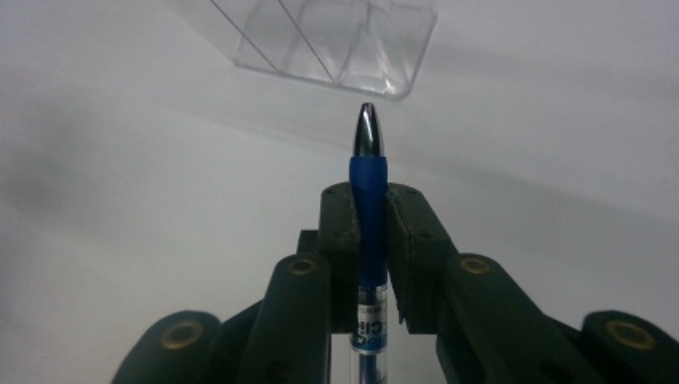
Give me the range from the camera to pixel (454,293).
It's 6.5 cm away.
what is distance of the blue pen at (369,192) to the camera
Close to 9.9 cm.
